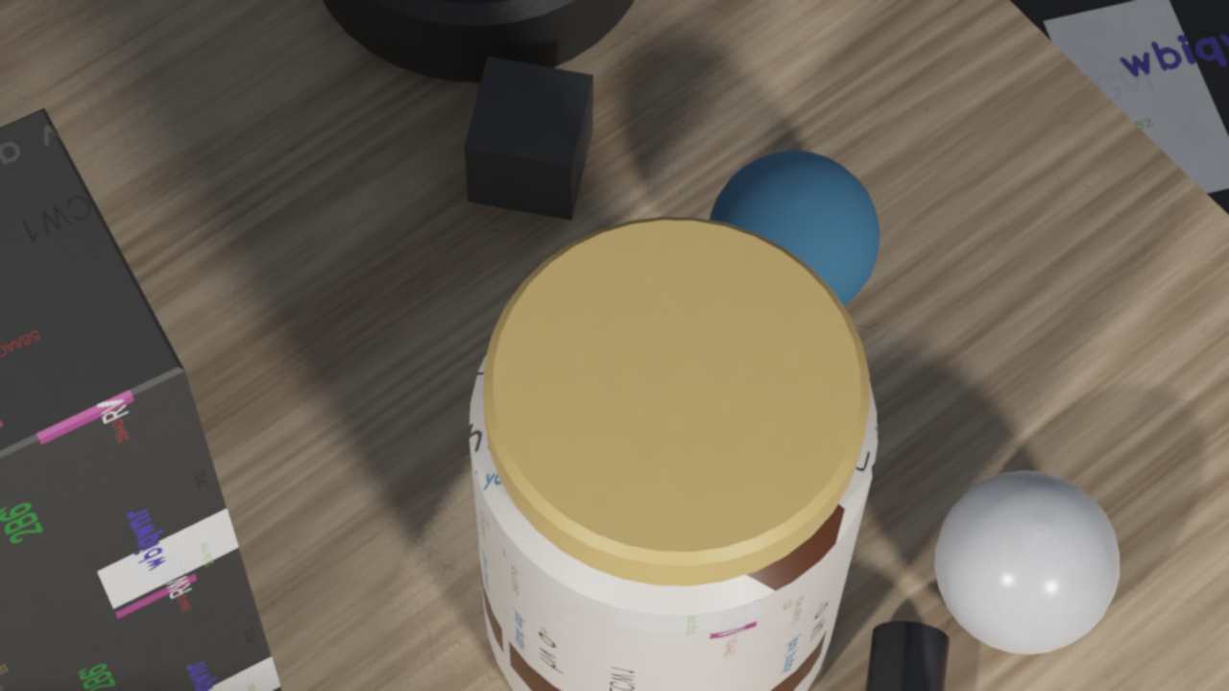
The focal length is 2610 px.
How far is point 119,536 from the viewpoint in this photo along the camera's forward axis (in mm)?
478

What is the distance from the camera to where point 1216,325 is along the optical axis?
665 millimetres

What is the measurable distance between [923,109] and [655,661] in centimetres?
21.1

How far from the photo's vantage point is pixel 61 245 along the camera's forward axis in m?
0.45

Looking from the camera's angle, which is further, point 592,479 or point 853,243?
point 853,243

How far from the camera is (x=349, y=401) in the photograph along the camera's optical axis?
0.65 m

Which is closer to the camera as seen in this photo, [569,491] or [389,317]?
[569,491]

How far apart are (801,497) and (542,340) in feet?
0.20

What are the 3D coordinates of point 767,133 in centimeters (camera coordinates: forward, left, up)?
(68.9, -4.0, 5.6)

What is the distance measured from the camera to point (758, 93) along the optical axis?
694 millimetres

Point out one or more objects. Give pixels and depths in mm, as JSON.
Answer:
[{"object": "ball", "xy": [1027, 561], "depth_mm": 591}]

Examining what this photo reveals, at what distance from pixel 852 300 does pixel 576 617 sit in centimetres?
16.5

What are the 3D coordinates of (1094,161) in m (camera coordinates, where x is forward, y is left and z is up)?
(0.686, -0.126, 0.048)

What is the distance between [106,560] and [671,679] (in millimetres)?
130

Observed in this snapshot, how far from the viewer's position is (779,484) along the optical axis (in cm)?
50.9

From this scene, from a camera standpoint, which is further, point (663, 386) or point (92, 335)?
point (663, 386)

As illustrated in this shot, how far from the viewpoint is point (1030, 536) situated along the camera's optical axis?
1.943 ft

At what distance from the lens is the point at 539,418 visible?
20.24 inches
